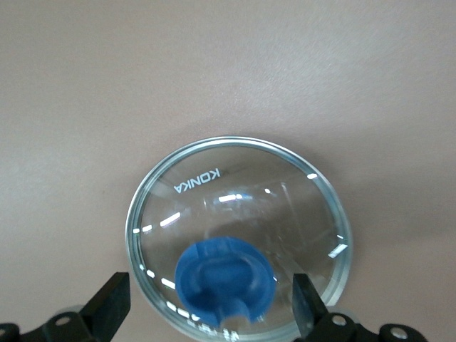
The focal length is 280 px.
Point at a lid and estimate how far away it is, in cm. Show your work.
Location: (233, 215)
Edges: (126, 239), (350, 239)
Size in pixels = 350 - 126 = 224 px
Actual size ≈ 17.3 cm
Distance = focal length · actual size / size in pixels = 280 · 17.3 / 224 = 21.6 cm
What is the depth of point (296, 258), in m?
0.208
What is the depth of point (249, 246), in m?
0.170
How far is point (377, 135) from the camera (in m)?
0.185
